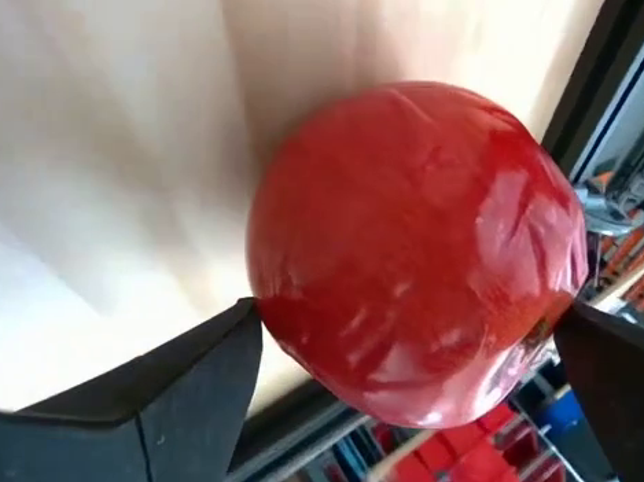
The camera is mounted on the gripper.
(1) How wide is the red fruit from the gripper's point of view, in millimetres? Answer in JSON.
Solution: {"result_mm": 66}
(2) From the camera, how far is the red fruit, in millimetres? Answer in JSON.
Solution: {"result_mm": 80}
